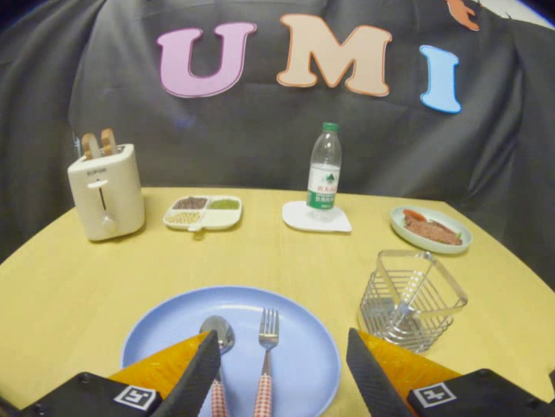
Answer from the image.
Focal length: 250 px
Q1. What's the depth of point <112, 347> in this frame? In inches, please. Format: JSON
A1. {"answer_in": 7.8}

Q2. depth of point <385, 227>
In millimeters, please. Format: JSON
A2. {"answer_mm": 521}

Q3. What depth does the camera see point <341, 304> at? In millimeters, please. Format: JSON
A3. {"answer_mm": 297}

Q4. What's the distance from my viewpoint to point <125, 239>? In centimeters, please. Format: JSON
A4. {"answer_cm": 42.9}

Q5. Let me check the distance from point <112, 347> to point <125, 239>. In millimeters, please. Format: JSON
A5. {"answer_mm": 276}

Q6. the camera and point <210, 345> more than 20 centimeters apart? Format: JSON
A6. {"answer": false}

